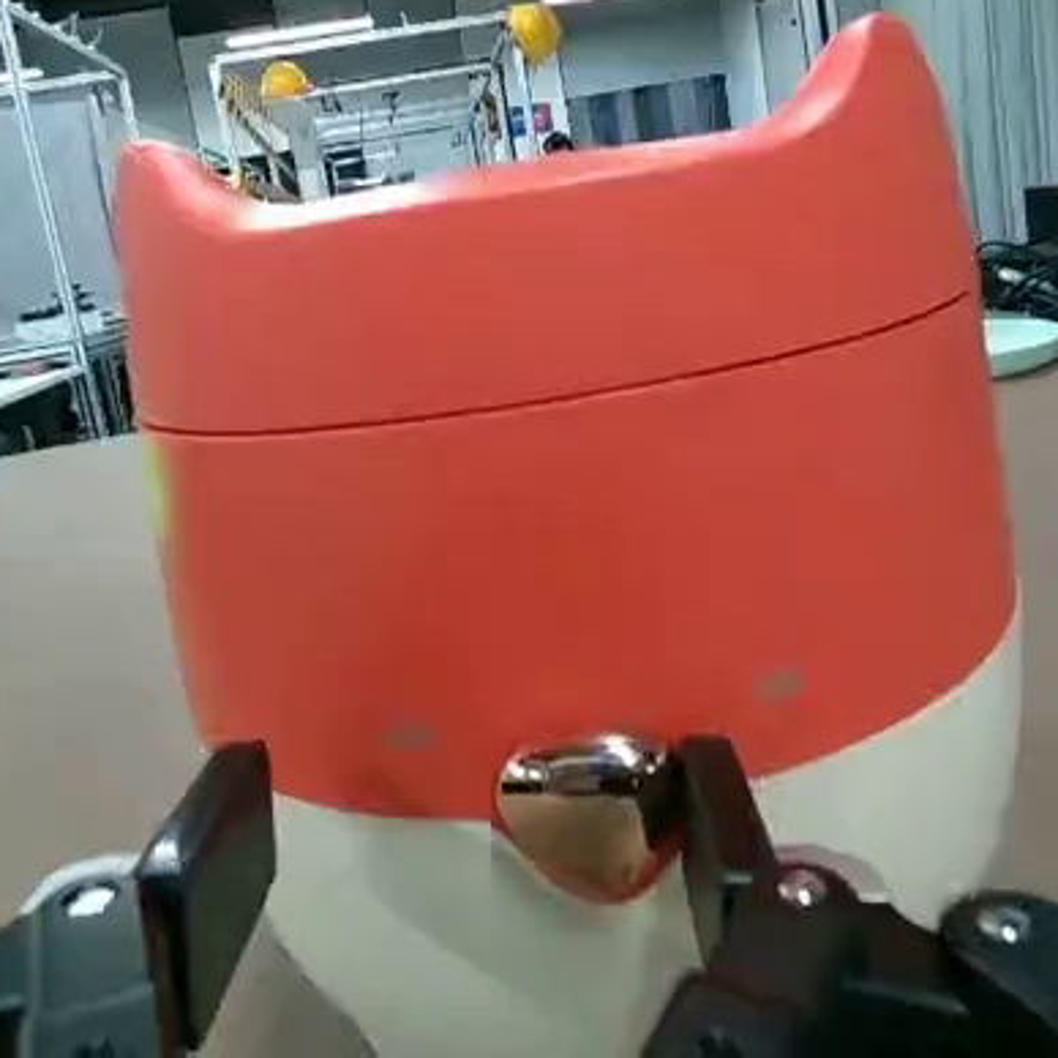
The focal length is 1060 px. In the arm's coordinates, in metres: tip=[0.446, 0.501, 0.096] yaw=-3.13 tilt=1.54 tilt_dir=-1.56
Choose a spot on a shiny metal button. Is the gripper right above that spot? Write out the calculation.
Shiny metal button: pixel (587, 805)
Spot straight below the gripper: (480, 778)
Error right in the picture ~ 0.015 m
Error up in the picture ~ -0.004 m
Picture right, in the arm's axes = (cos(yaw), sin(yaw)) = (cos(-3.13), sin(-3.13)) = (-1.000, -0.012)
Picture up, in the arm's axes = (-sin(yaw), cos(yaw)) = (0.012, -1.000)
Move = error right * picture right + error up * picture up = 0.015 * (-1.000, -0.012) + (-0.004) * (0.012, -1.000) = (-0.015, 0.004) m
New position = tip + move = (0.446, 0.501) + (-0.015, 0.004) = (0.431, 0.505) m
Distance to move = sqrt((-0.015)**2 + 0.004**2) = 0.016 m
Lined up (within 0.02 m)? 0.016 < 0.02, so yes
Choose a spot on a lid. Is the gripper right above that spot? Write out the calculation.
Lid: pixel (565, 268)
Spot straight below the gripper: (480, 778)
Error right in the picture ~ 0.024 m
Error up in the picture ~ -0.001 m
Picture right, in the arm's axes = (cos(yaw), sin(yaw)) = (cos(-3.13), sin(-3.13)) = (-1.000, -0.012)
Picture up, in the arm's axes = (-sin(yaw), cos(yaw)) = (0.012, -1.000)
Move = error right * picture right + error up * picture up = 0.024 * (-1.000, -0.012) + (-0.001) * (0.012, -1.000) = (-0.024, 0.001) m
New position = tip + move = (0.446, 0.501) + (-0.024, 0.001) = (0.422, 0.502) m
Distance to move = sqrt((-0.024)**2 + 0.001**2) = 0.024 m
Lined up (within 0.02 m)? 0.024 >= 0.02, so no
